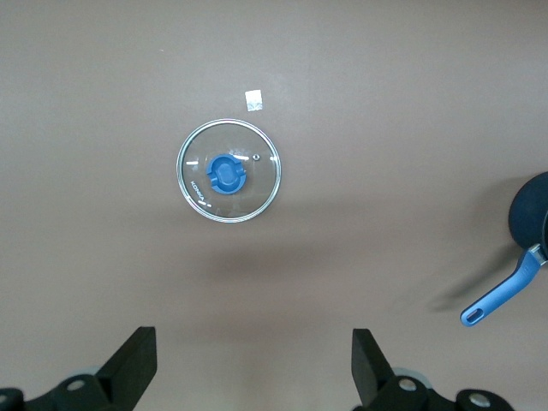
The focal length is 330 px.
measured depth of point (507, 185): 58.0cm
